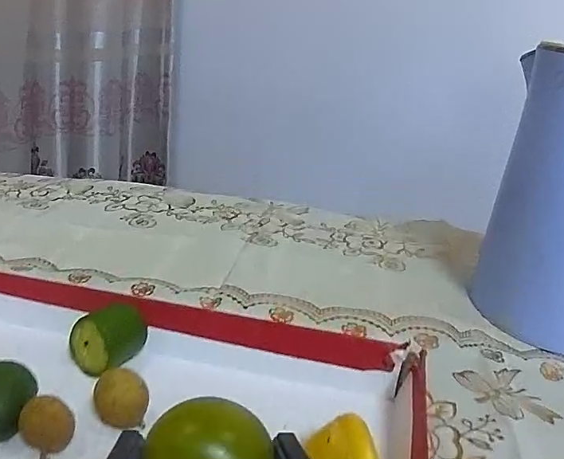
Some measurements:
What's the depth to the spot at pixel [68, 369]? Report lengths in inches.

about 12.5 inches

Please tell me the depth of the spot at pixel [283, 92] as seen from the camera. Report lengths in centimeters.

about 127.9 centimeters

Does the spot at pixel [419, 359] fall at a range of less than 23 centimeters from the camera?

no

